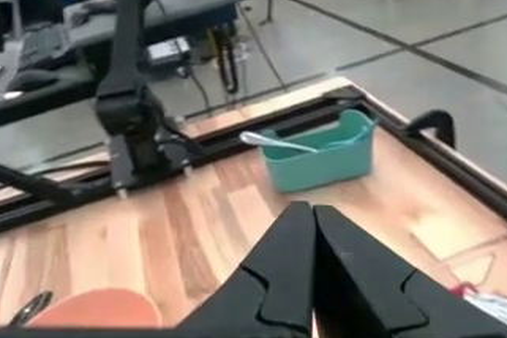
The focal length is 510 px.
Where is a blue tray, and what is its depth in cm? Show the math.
Pixel: (302, 169)
Endpoints: (267, 165), (372, 138)
Apparent span = √((372 - 267)² + (165 - 138)²) = 108 px
Real span ≈ 14.4 cm
Distance = focal length · real span / apparent span = 510 · 14.4 / 108 = 68.0 cm
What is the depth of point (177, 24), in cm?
127.6
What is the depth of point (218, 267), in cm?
60.2
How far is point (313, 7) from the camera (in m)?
4.937
